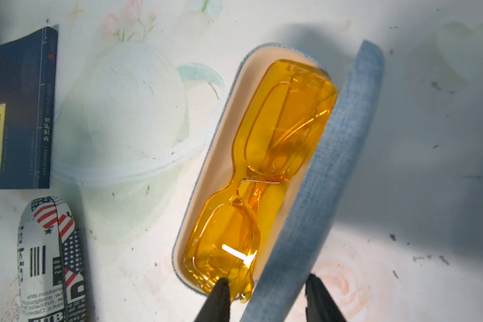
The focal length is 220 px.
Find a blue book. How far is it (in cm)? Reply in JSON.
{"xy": [23, 61], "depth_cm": 28.1}
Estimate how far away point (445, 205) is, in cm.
12.2
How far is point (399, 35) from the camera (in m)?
0.137
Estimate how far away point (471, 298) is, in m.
0.116
